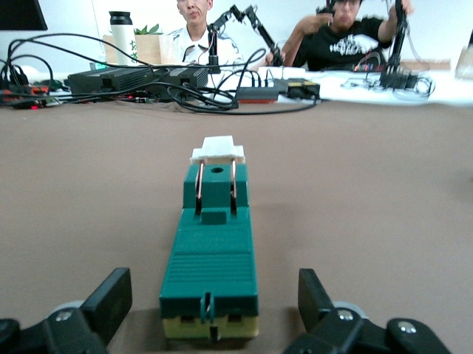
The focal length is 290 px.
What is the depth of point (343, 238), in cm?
20.0
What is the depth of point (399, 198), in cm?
24.8
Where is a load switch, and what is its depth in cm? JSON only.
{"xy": [213, 254], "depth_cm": 14.3}
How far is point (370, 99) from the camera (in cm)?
64.1
